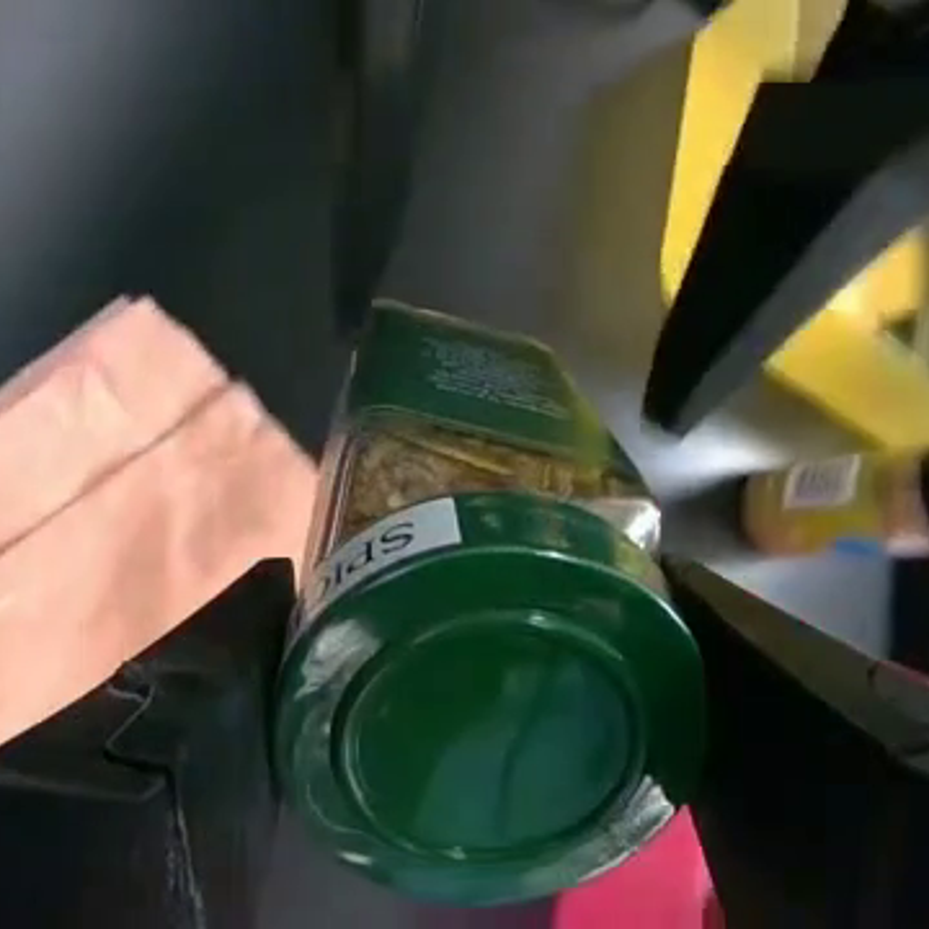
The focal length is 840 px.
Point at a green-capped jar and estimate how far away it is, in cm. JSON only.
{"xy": [491, 723], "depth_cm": 8.2}
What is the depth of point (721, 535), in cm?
40.1
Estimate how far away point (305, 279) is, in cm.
29.1
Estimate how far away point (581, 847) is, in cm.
8.7
